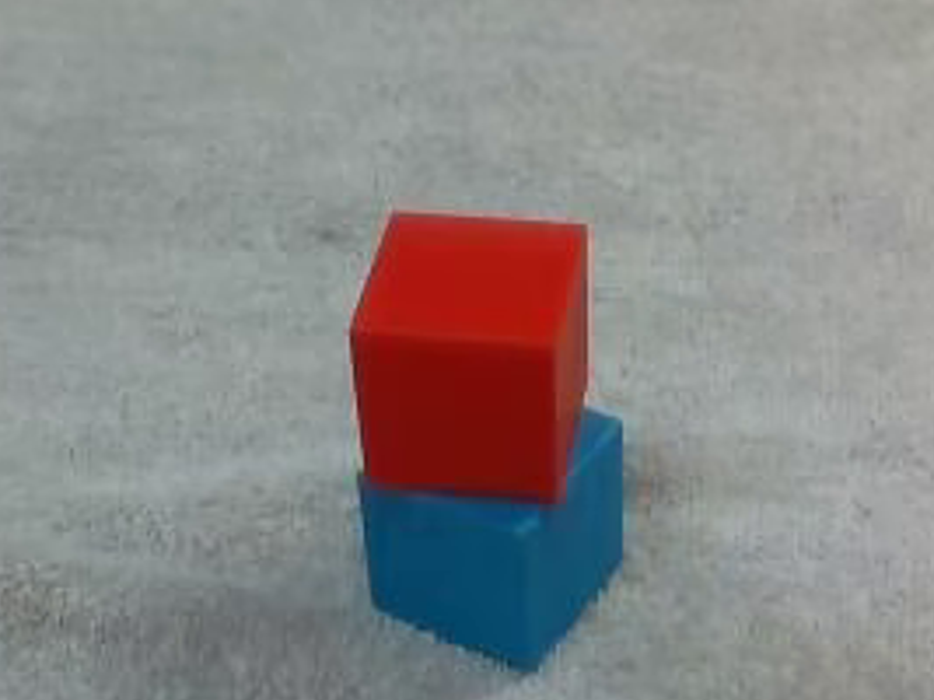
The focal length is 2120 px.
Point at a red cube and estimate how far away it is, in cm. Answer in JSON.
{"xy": [473, 306], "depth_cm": 40.0}
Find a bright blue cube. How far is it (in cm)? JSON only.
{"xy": [487, 572], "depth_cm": 42.4}
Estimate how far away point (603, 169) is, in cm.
55.8
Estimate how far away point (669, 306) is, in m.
0.52
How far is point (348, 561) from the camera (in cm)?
46.1
